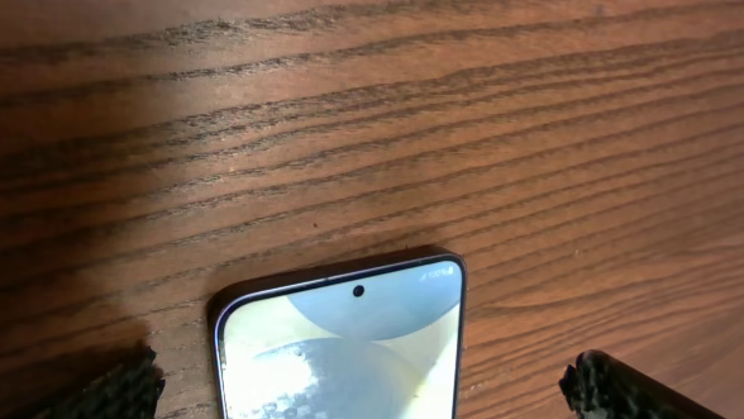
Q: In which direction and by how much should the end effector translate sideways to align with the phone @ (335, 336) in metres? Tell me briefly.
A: About 0.003 meters left, I think.
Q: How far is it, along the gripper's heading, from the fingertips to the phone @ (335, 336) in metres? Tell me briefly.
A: It's 0.018 meters.
